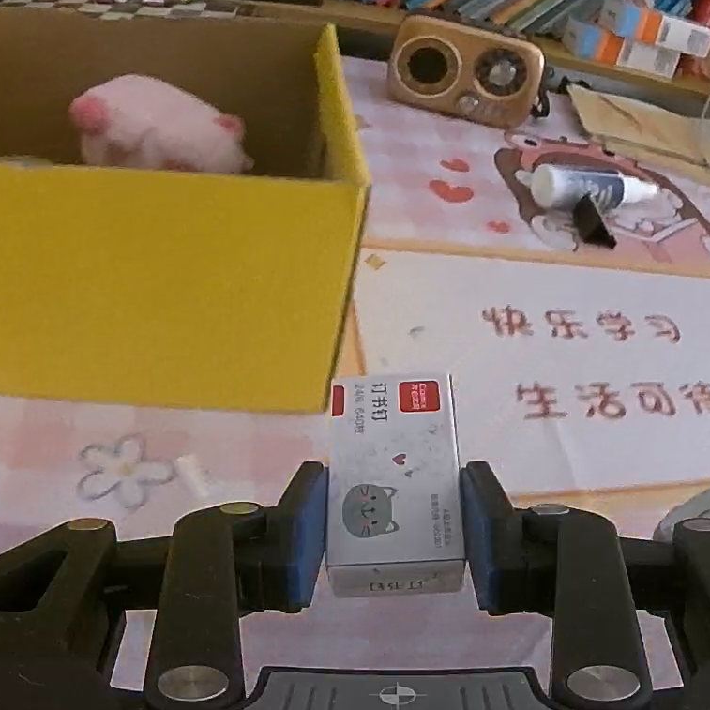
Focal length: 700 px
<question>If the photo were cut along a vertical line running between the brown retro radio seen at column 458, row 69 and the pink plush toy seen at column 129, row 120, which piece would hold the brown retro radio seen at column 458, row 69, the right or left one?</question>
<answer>Right.</answer>
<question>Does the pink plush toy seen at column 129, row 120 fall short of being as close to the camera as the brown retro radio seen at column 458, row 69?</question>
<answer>No.</answer>
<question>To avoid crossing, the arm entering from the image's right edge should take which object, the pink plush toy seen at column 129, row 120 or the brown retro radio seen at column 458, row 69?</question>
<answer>The brown retro radio.</answer>
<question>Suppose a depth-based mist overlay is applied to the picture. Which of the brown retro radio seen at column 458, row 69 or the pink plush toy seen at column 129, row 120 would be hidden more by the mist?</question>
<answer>The brown retro radio.</answer>
